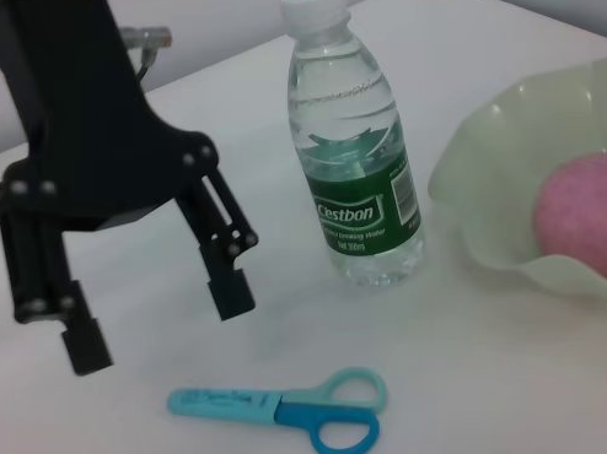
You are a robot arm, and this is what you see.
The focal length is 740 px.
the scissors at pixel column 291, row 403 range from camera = 38 cm
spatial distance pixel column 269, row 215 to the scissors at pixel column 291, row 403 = 19 cm
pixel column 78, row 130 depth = 28 cm
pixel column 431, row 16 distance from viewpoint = 77 cm
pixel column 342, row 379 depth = 40 cm
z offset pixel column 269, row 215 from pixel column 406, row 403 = 17 cm
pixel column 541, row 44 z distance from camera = 65 cm
